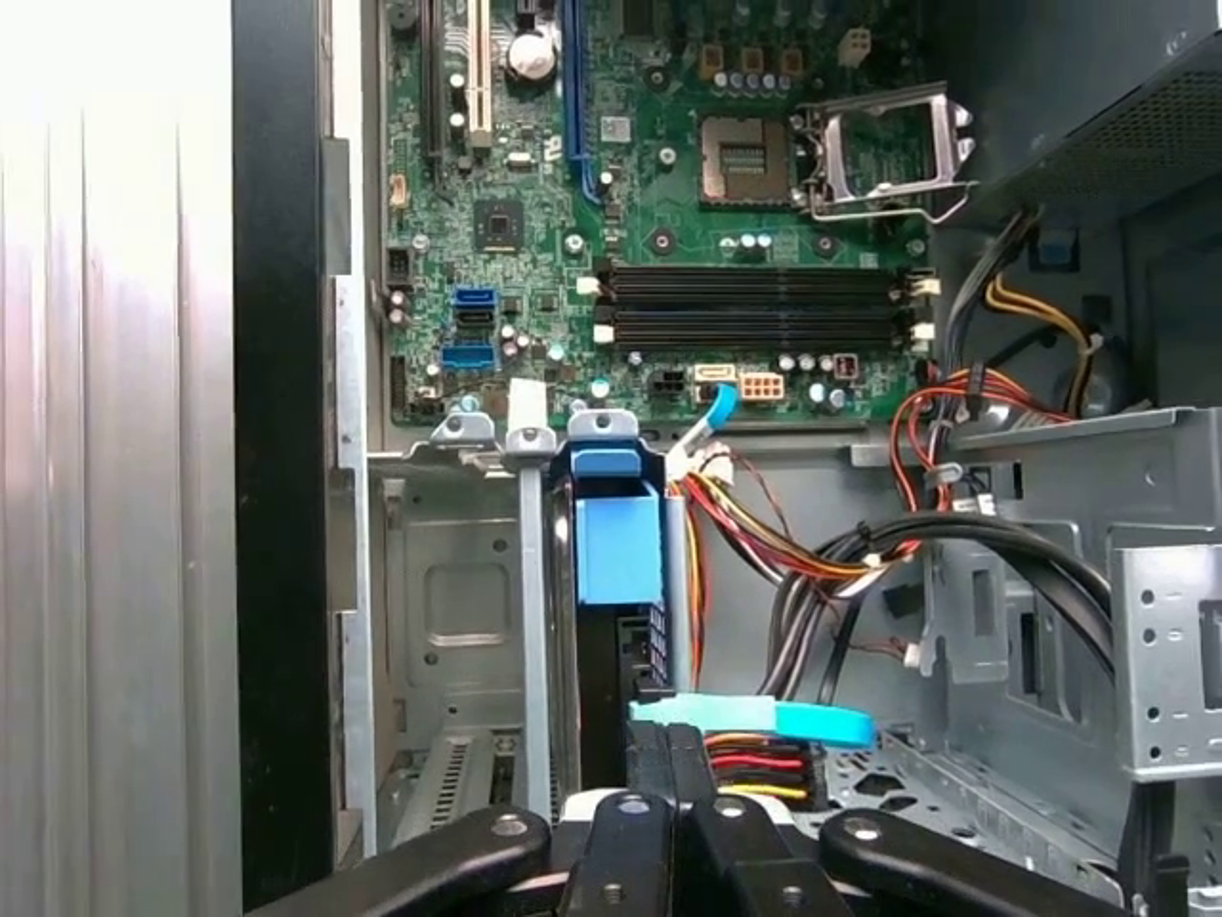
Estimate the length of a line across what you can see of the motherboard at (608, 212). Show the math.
Real size ~ 23.6 cm
Opposite edges: (388, 211), (919, 214)
Size in the image = sqrt((919 - 388)**2 + (214 - 211)**2) = 531 px
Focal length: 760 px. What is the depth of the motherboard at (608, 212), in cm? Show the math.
Depth = focal length * real size / size in the image = 760 * 23.6 / 531 = 33.8 cm
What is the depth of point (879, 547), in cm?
29.9
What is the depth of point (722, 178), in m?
0.34
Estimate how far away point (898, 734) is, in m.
0.35
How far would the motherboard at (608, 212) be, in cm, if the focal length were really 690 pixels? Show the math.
Depth = focal length * real size / size in the image = 690 * 23.6 / 531 = 30.7 cm
